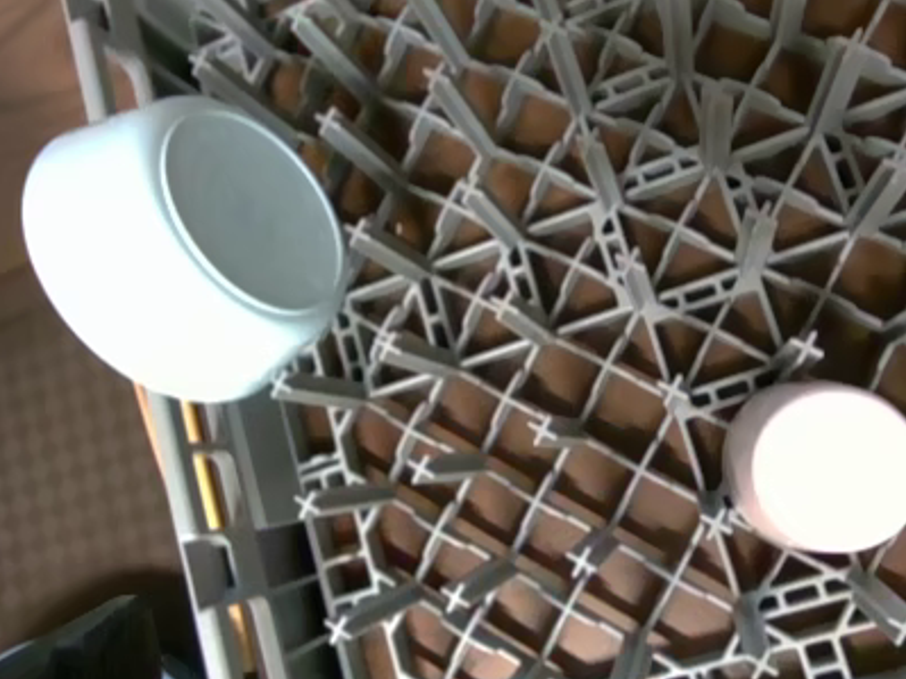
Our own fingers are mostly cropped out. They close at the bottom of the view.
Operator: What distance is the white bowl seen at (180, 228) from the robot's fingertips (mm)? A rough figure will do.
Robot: roughly 209 mm
